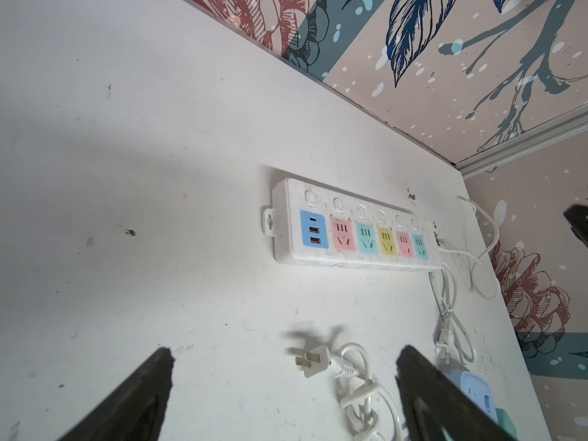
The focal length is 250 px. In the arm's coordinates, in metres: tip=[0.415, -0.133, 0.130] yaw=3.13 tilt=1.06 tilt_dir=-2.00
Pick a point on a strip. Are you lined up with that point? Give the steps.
Strip: at (353, 233)
Where the gripper would land if lowered vertically: (185, 354)
Error right in the image ≈ 0.163 m
Error up in the image ≈ 0.114 m
Image right, in the arm's axes = (cos(yaw), sin(yaw)) = (cos(3.13), sin(3.13)) = (-1.000, 0.012)
Image up, in the arm's axes = (-sin(yaw), cos(yaw)) = (-0.012, -1.000)
Move = error right · image right + error up · image up = 0.163 · (-1.000, 0.012) + 0.114 · (-0.012, -1.000) = (-0.164, -0.112) m
New position = tip + move = (0.415, -0.133) + (-0.164, -0.112) = (0.251, -0.245) m
Length of the move = √((-0.164)² + (-0.112)²) = 0.199 m
Lined up (within 0.02 m)? 0.199 ≥ 0.02, so no
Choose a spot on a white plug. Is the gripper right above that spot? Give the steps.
White plug: at (311, 362)
Where the gripper would land if lowered vertically: (185, 354)
Error right in the image ≈ 0.103 m
Error up in the image ≈ -0.007 m
Image right, in the arm's axes = (cos(yaw), sin(yaw)) = (cos(3.13), sin(3.13)) = (-1.000, 0.012)
Image up, in the arm's axes = (-sin(yaw), cos(yaw)) = (-0.012, -1.000)
Move = error right · image right + error up · image up = 0.103 · (-1.000, 0.012) + (-0.007) · (-0.012, -1.000) = (-0.103, 0.008) m
New position = tip + move = (0.415, -0.133) + (-0.103, 0.008) = (0.312, -0.125) m
Length of the move = √((-0.103)² + 0.008²) = 0.103 m
Lined up (within 0.02 m)? 0.103 ≥ 0.02, so no
